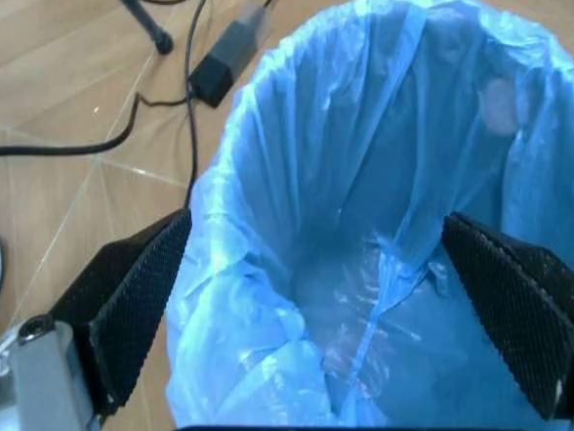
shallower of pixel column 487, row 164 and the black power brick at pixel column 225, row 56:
pixel column 487, row 164
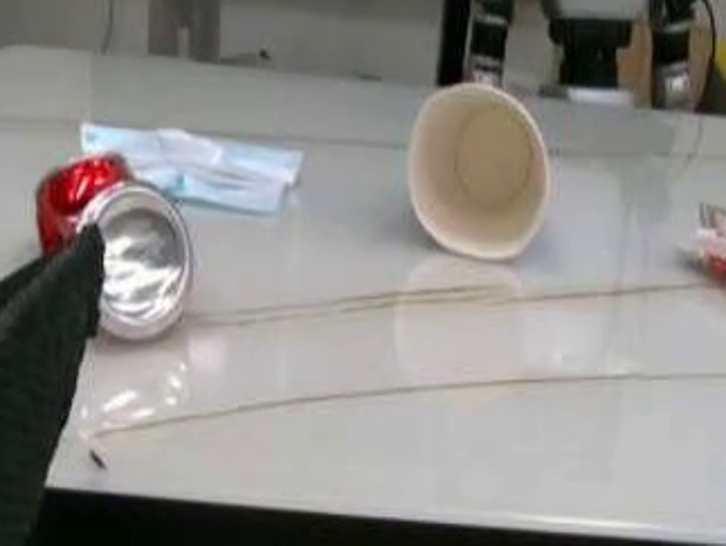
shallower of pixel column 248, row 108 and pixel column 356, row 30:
pixel column 248, row 108
